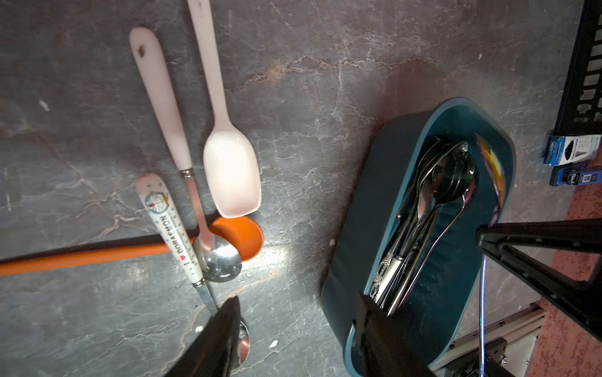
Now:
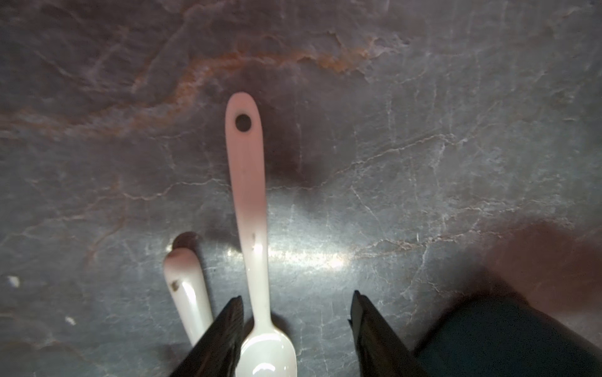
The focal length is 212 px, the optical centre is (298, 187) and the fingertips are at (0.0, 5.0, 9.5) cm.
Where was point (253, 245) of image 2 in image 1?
[202, 13]
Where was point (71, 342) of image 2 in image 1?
[45, 132]
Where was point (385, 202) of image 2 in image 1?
[298, 20]
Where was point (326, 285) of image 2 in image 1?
[270, 96]
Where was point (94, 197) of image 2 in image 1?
out of view
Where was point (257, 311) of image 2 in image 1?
[215, 100]
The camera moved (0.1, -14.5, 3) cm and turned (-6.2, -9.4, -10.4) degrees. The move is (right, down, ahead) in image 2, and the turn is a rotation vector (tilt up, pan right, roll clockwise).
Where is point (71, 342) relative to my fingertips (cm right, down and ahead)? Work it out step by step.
Same point in image 1: (45, 132)
Lens distortion: small
Without the rotation = (45, 132) rotated by (6.2, 9.4, 10.4) degrees = (121, 80)
Shift in y = 80 - 342 = -262 px
Pixels from centre = 80 - 187 = -107 px
Depth = (focal length × move down - pixels from centre × move ahead) / shift = (212 × (-14.5) - (-107) × 3) / (-262) = (-3074 - (-321)) / (-262) = -2753 / (-262) = 10.5 cm
Right of the camera ≈ -11.3 cm
Down from the camera ≈ 7.2 cm
Offset = (right, down, depth) - fingertips = (-11.3, 7.2, 10.5) - (0.0, 5.0, 9.5) = (-11.3, 2.2, 1.0) cm
Would the fingertips close on that exact spot? no
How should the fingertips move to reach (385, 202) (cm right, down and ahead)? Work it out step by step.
Same point in image 1: (298, 20)
Lens distortion: small, but non-square pixels can throw off triangulation
Estimated depth ≈ 12.0 cm
Right of the camera = (x - centre x) × depth / focal length = (385 - 298) × 12.0 / 212 = 4.9 cm
Down from the camera = (y - centre y) × depth / focal length = (202 - 187) × 12.0 / 212 = 0.8 cm
Offset = (right, down, depth) - fingertips = (4.9, 0.8, 12.0) - (0.0, 5.0, 9.5) = (4.9, -4.2, 2.5) cm
Would the fingertips close on that exact spot? no
